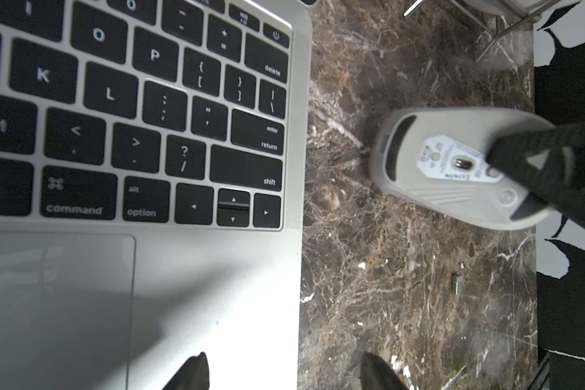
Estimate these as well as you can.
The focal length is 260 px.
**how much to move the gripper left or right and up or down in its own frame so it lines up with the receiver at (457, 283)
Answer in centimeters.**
Right by 18.9 centimeters; down by 9.8 centimeters

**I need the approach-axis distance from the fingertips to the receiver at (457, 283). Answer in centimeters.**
16.0 centimeters

